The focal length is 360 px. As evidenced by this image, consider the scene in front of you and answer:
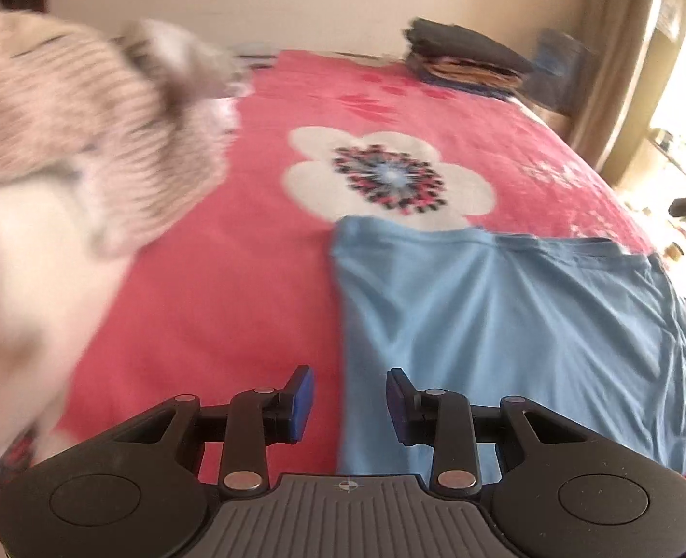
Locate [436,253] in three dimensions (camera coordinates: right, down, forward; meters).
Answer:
(0.082, -0.023, 0.311)

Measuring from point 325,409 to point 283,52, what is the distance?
0.828 m

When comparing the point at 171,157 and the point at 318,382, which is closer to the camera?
the point at 318,382

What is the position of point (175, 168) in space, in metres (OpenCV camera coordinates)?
(-0.160, -0.107, 0.310)

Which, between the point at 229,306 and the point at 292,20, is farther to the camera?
the point at 292,20

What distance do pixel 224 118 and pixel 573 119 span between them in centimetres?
173.5

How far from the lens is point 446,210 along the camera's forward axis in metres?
0.371

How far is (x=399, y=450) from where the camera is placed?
0.191 m

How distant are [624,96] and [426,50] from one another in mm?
1280

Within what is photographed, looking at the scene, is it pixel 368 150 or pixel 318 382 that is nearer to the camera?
pixel 318 382

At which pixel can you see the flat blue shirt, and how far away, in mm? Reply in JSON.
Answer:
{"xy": [517, 330], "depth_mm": 268}

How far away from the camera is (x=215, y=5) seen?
3.805ft

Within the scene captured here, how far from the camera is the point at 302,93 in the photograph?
1.785 feet

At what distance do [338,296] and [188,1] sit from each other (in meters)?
1.629

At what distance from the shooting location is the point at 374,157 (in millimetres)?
423

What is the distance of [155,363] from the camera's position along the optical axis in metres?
0.210

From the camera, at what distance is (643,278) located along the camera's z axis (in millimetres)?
335

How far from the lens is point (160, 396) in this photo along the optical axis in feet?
0.643
